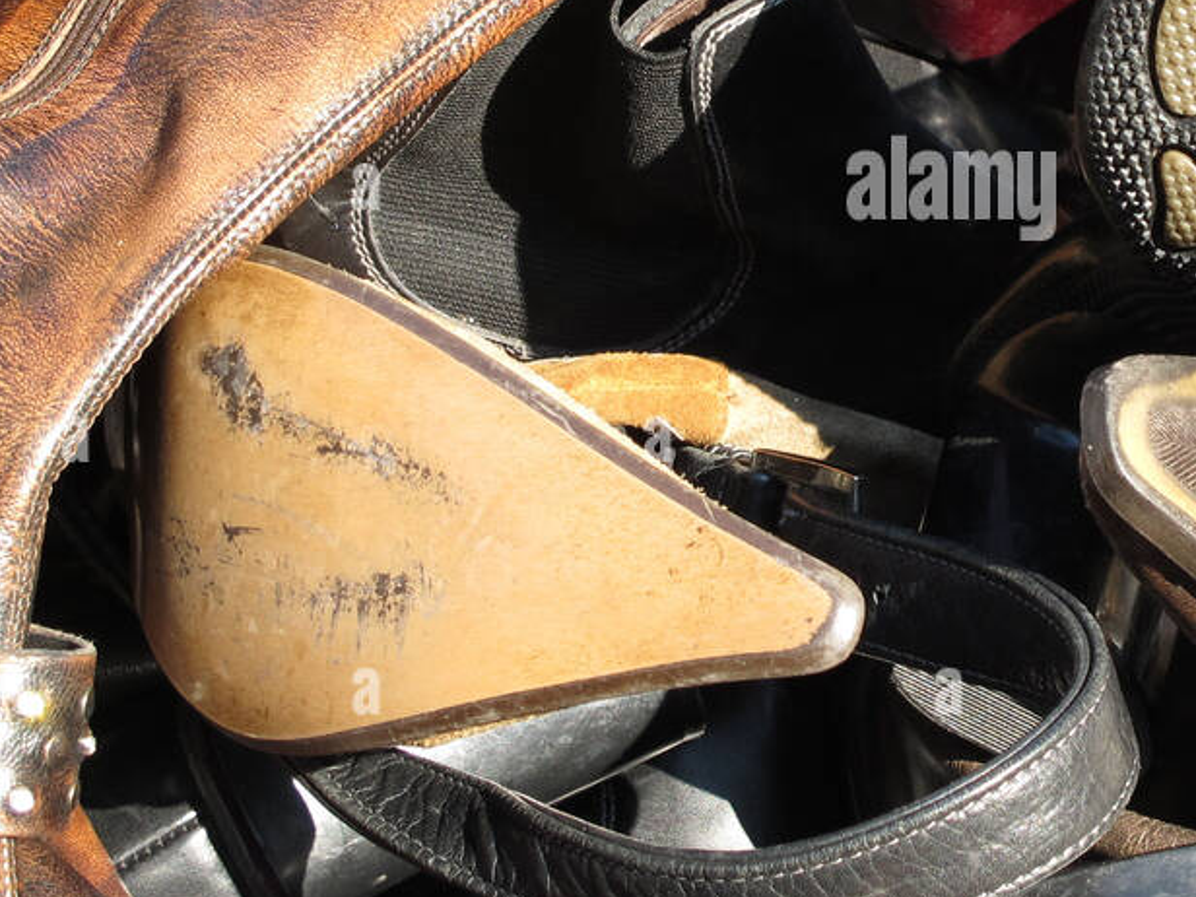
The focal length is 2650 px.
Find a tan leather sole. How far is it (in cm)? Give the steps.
Position in the image: (428, 531)
Opposite edges: (144, 449), (847, 651)
Apparent size = √((847 − 144)² + (651 − 449)²) = 731 px
True size ≈ 13.3 cm
Distance = focal length × true size / apparent size = 2650 × 13.3 / 731 = 48.2 cm
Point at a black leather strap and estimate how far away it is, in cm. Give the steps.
Position in the image: (835, 866)
Opposite edges: (404, 859), (1125, 699)
Apparent size = √((1125 − 404)² + (859 − 699)²) = 739 px
True size ≈ 13.7 cm
Distance = focal length × true size / apparent size = 2650 × 13.7 / 739 = 49.1 cm
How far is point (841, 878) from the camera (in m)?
0.480
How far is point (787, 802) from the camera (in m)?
0.563
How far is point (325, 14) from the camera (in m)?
0.496
